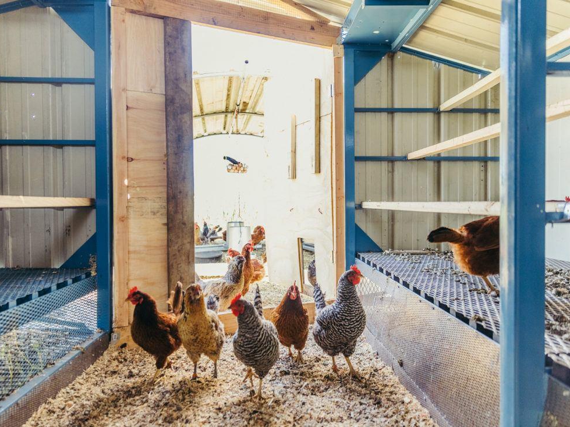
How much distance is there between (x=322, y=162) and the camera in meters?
3.32

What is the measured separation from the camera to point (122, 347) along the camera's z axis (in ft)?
7.45

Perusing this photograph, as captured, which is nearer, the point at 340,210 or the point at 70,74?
the point at 70,74

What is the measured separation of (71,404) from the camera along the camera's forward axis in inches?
63.6

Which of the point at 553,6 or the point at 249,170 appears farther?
the point at 249,170

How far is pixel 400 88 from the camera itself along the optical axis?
3.14m

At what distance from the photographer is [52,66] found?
7.49 feet

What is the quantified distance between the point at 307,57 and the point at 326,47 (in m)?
0.67

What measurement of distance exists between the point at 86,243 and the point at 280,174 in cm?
259

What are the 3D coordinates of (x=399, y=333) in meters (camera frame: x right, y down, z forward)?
(0.72, 0.76, 2.03)

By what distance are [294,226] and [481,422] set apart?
9.30 feet

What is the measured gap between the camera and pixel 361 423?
153 cm

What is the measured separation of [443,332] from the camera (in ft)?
4.96

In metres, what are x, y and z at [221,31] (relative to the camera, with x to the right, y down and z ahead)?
(-0.68, -1.96, 3.39)

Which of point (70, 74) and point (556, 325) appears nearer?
point (556, 325)

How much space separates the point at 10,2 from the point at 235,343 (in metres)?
2.81

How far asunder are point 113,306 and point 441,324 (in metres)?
2.14

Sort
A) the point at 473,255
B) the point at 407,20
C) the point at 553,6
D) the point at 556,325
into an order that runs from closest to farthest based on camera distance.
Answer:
1. the point at 556,325
2. the point at 473,255
3. the point at 553,6
4. the point at 407,20

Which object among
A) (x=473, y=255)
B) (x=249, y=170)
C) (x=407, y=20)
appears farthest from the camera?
(x=249, y=170)

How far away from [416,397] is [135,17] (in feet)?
10.1

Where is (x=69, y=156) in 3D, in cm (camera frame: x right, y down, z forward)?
(-159, -42, 231)

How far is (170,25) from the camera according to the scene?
7.96ft

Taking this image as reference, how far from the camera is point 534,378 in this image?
3.03 ft
